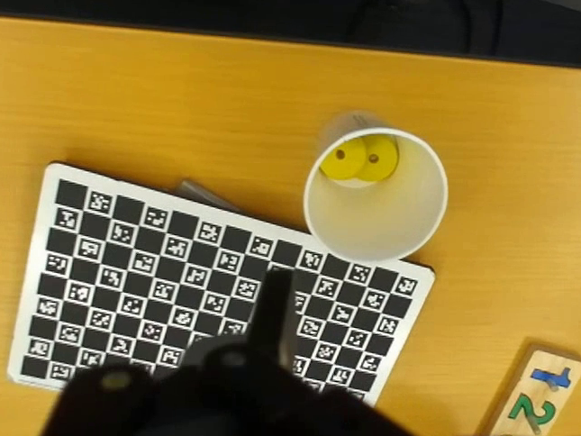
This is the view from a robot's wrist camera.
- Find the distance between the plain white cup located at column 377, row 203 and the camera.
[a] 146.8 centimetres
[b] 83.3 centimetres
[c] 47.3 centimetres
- [c] 47.3 centimetres
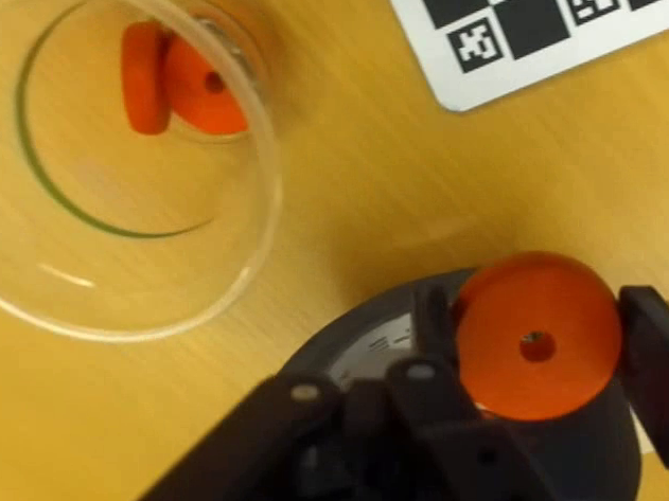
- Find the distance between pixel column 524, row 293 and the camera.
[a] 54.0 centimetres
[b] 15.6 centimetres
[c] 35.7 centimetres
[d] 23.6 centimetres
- [b] 15.6 centimetres
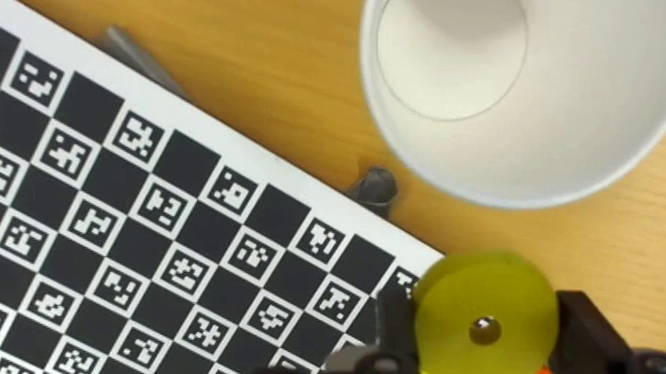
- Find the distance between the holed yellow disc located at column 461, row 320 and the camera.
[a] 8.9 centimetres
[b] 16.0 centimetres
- [b] 16.0 centimetres
